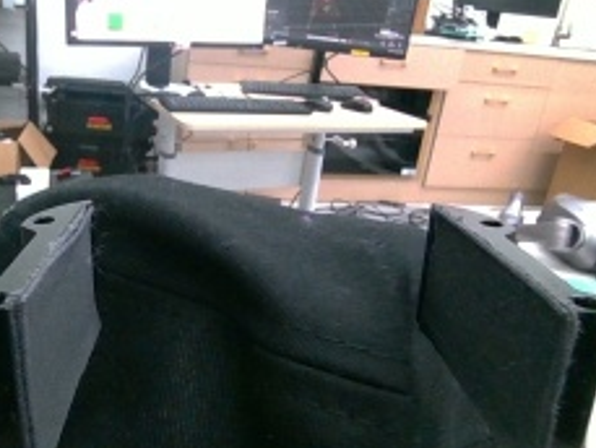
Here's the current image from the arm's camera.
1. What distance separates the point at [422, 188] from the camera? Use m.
3.190 metres
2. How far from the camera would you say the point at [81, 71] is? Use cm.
286.2 centimetres
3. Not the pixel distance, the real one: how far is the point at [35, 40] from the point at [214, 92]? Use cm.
148.0 centimetres
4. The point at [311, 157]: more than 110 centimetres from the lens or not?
yes
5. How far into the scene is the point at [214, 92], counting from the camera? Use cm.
178.0 centimetres
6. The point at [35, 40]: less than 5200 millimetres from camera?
yes
